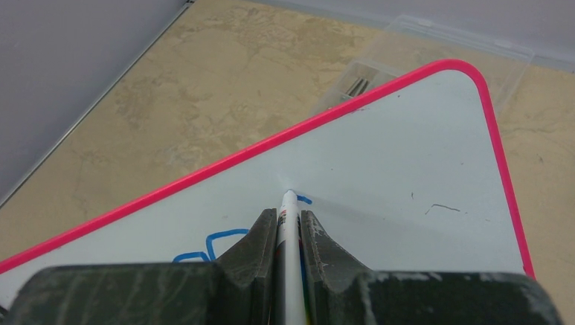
**The point at column 178, row 42: less than 100cm from camera? Yes or no?**
yes

**The point at column 500, row 56 — depth?**
The camera is 44.1cm from the point at column 500, row 56.

**What's the z-distance of the point at column 10, row 100 from the camera?**
I'd estimate 54.1cm.

**Camera-to-point at column 102, row 255 range?**
18.7cm.

**How far is the point at column 345, row 62 from me, looking through this camera?**
The camera is 50.7cm from the point at column 345, row 62.

**Find the depth of the point at column 227, row 242.**
Approximately 19.3cm.

